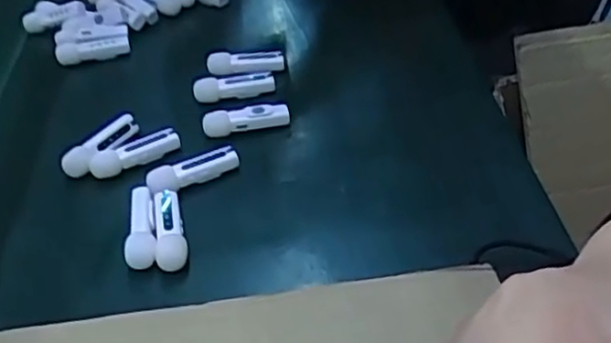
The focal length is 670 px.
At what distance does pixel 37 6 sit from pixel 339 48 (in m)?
0.312

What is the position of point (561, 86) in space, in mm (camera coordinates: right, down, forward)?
(253, -84, 657)

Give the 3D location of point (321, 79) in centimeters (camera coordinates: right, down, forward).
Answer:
(1.8, -10.6, 77.2)

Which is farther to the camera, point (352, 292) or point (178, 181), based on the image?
point (178, 181)

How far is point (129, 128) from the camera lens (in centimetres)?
52.0

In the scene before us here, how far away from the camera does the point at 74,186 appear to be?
485 millimetres

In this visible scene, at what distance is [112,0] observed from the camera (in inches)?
26.55

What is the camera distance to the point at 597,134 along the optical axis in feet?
2.160

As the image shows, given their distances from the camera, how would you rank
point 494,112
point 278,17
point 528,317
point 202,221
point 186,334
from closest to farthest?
1. point 528,317
2. point 186,334
3. point 202,221
4. point 494,112
5. point 278,17

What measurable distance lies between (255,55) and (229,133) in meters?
0.097

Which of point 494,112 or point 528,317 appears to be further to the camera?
point 494,112

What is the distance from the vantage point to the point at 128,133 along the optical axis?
1.708 ft

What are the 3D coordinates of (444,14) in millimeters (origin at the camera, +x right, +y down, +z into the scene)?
(164, -186, 790)

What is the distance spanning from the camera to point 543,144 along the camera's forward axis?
66.0 cm

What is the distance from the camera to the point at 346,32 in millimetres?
732

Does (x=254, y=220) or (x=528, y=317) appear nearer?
(x=528, y=317)

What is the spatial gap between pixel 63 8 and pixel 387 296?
465 millimetres

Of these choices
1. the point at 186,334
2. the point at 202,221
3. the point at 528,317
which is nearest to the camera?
the point at 528,317

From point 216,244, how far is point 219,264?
0.054ft

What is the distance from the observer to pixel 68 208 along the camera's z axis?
469mm

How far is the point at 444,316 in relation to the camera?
345 mm

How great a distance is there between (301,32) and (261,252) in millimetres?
312
